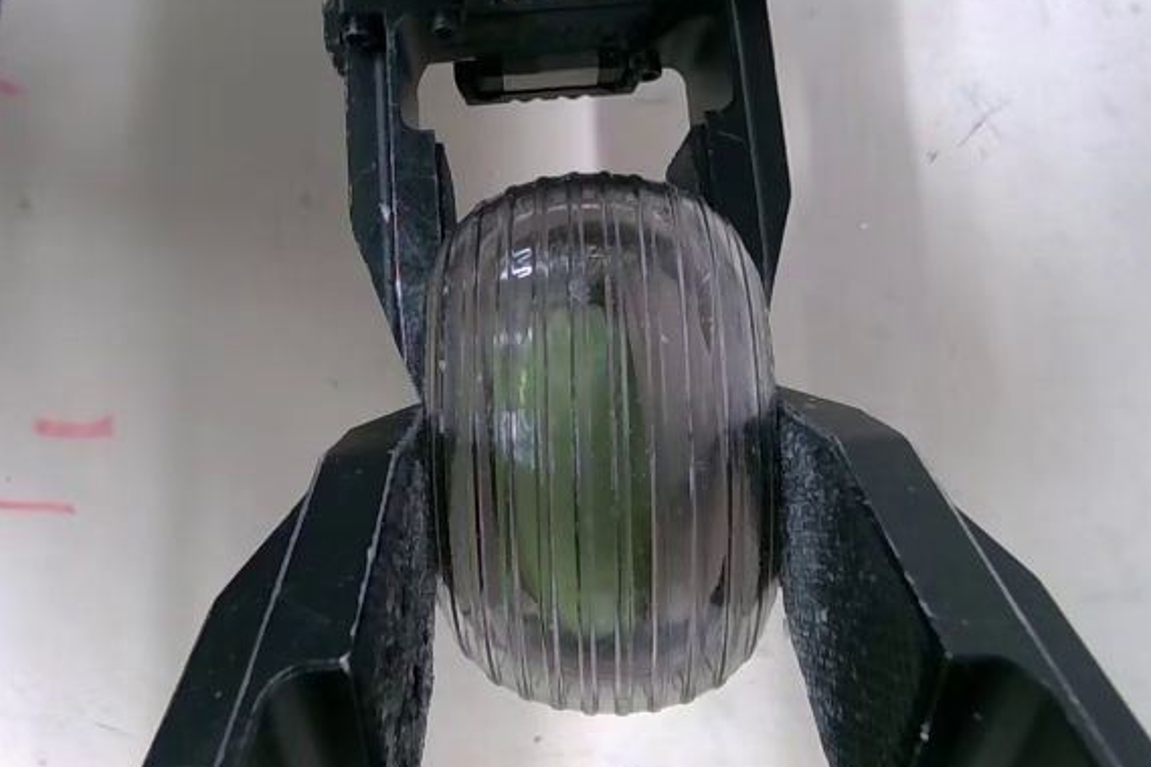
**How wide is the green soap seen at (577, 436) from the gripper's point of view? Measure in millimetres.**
approx. 16 millimetres

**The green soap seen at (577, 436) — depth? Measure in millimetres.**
approx. 83 millimetres

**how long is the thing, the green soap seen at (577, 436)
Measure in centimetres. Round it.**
approx. 4 centimetres

